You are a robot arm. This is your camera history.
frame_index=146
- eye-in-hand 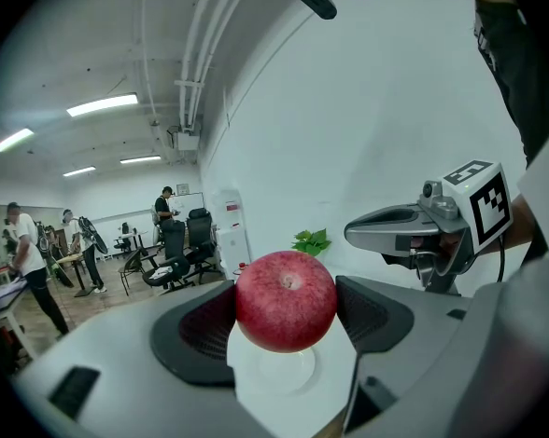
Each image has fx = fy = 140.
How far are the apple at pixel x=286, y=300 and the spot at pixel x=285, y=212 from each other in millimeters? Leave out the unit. 830
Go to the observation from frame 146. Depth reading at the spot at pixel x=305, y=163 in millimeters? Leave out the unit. 670
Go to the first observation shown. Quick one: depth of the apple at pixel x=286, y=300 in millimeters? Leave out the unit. 68
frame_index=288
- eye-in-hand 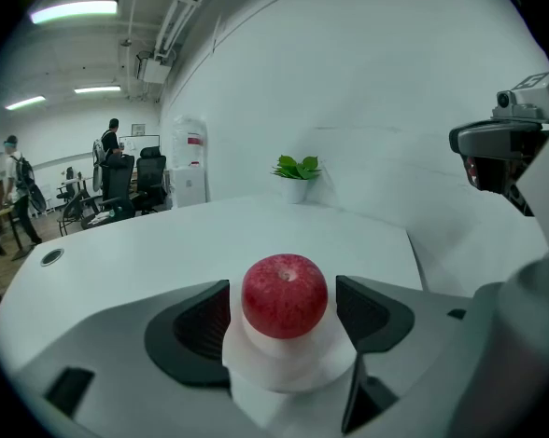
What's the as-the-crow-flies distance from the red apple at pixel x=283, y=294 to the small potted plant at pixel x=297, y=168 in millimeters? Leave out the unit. 392
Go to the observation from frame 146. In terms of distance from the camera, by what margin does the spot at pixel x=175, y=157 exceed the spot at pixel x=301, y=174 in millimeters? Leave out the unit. 3286
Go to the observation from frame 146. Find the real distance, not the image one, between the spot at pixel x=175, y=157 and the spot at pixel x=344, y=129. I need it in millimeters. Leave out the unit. 5390
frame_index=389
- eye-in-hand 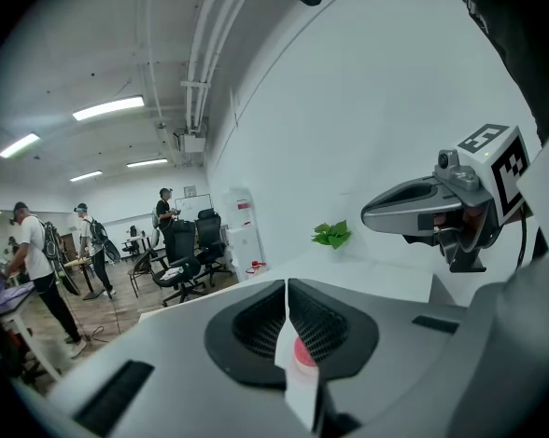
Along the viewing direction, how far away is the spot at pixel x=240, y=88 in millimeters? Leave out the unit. 1292
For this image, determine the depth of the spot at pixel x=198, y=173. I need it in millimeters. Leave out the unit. 4529
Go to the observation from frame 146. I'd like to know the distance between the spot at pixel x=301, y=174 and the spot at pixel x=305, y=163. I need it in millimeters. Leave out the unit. 67
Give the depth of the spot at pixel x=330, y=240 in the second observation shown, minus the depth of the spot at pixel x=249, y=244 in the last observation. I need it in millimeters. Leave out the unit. -1225
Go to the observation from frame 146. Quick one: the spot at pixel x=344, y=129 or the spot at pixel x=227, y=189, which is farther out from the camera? spot at pixel x=227, y=189
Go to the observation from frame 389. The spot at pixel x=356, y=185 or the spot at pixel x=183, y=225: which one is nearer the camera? spot at pixel x=356, y=185
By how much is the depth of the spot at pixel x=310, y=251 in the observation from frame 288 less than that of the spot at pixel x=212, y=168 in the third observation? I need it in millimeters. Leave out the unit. 3235
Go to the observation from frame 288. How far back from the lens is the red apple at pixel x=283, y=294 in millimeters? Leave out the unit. 84
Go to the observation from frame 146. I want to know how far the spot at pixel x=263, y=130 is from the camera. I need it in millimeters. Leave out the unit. 936
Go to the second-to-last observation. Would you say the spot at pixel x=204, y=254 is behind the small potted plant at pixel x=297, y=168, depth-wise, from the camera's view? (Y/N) N
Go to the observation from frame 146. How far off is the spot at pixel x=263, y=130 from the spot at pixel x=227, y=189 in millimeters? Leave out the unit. 788
